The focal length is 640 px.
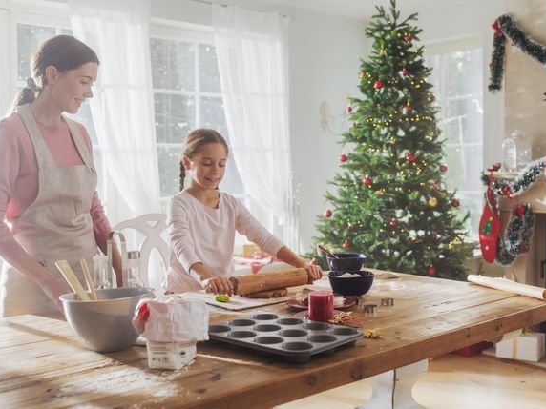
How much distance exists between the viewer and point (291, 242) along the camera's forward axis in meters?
4.66

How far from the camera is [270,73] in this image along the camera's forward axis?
4.53 metres

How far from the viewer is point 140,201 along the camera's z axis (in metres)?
3.86

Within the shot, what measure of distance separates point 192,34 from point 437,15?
72.4 inches

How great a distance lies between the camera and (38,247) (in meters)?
1.91

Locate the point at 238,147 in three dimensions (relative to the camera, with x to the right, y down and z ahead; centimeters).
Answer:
(-23, -39, 437)

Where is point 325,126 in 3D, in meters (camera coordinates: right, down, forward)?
(0.41, -0.61, 5.01)

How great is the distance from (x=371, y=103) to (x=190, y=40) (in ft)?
4.27

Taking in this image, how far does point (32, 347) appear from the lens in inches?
53.6

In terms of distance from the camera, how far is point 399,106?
3.89m

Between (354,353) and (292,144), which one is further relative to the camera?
(292,144)

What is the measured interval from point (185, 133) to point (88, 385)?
332 cm

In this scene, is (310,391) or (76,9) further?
(76,9)

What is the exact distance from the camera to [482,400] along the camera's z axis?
10.3 ft

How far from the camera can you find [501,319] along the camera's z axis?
5.16 ft

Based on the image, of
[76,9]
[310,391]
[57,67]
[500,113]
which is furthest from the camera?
[500,113]

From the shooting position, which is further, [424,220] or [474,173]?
[474,173]

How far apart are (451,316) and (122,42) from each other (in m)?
2.87

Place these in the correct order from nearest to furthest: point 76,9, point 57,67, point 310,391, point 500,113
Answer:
1. point 310,391
2. point 57,67
3. point 76,9
4. point 500,113

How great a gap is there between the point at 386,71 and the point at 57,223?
253 cm

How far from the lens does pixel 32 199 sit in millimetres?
1914

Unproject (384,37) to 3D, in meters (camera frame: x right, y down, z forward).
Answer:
(0.68, -1.02, 3.89)

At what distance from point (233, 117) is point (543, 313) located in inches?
116
